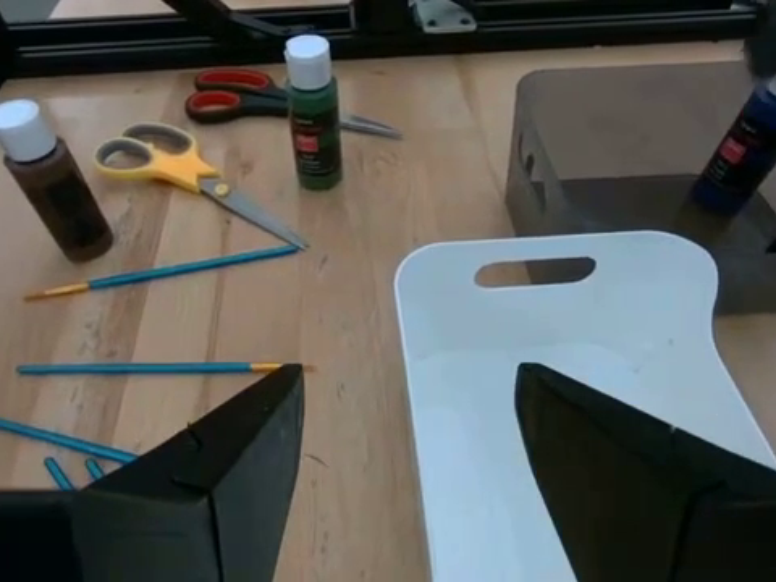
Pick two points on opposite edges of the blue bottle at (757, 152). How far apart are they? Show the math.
True size ≈ 3.3 cm
Endpoints: (728, 132), (775, 164)
Size in pixels = √((775 − 728)² + (164 − 132)²) = 57 px
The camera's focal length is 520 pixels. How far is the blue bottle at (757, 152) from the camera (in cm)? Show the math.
Distance = focal length × true size ÷ size in pixels = 520 × 3.3 ÷ 57 = 30.1 cm
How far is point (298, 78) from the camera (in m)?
0.312
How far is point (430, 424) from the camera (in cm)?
26.2
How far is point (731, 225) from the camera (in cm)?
34.4
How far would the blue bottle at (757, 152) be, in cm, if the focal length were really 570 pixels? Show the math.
Distance = focal length × true size ÷ size in pixels = 570 × 3.3 ÷ 57 = 33.0 cm
